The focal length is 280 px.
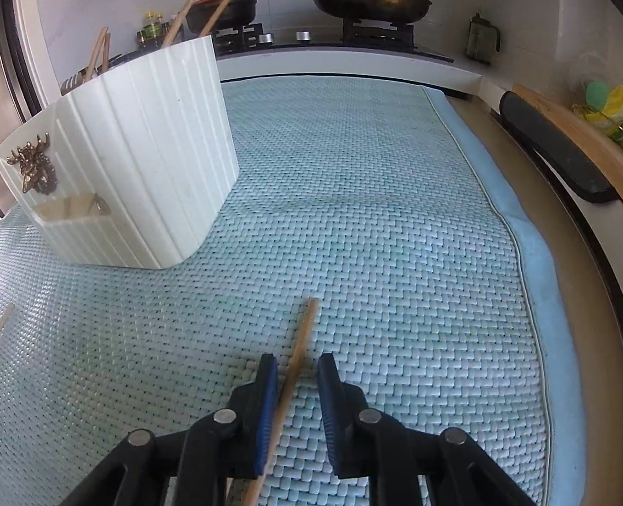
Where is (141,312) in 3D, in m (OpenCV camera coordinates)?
(-0.101, 0.033, 0.143)

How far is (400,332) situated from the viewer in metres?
0.13

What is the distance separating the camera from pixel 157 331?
13.4 centimetres

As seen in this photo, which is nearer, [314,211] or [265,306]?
[265,306]

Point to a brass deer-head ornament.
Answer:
[35,163]

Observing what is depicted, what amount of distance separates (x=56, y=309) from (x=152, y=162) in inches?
5.63

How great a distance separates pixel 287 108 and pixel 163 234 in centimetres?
27.7

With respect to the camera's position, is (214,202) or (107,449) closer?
(107,449)

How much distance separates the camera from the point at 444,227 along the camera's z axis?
0.17m

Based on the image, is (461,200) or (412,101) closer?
(461,200)

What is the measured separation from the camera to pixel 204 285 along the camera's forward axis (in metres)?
0.15

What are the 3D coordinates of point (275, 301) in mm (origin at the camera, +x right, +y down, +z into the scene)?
(-19, 25, 146)

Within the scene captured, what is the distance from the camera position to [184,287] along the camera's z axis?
153mm

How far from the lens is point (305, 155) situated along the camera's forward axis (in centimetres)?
24.9

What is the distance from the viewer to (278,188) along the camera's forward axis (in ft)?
0.71

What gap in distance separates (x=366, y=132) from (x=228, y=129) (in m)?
0.15

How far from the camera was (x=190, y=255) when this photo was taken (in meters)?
0.17

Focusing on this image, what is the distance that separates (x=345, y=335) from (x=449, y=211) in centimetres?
12.4
